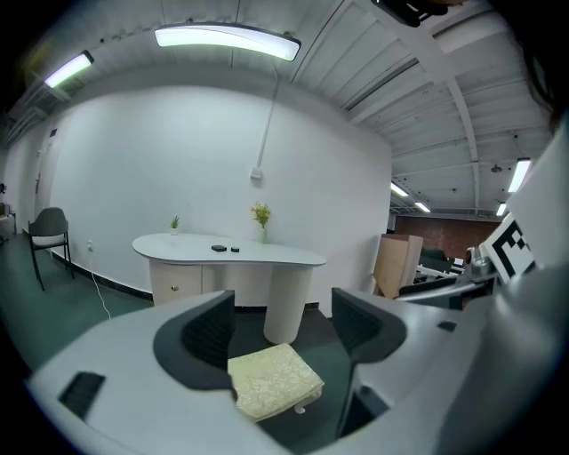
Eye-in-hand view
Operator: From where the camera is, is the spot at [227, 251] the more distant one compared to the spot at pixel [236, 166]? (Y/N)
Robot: N
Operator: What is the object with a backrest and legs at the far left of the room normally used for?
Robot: It is normally used for sitting.
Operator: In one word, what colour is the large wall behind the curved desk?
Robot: White.
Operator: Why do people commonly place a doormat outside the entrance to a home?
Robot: A doormat allows people to wipe dirt and moisture from their shoes before entering.
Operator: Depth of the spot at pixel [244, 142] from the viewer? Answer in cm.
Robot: about 103.7 centimeters
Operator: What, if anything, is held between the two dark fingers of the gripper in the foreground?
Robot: The gripper does not appear to be holding anything.
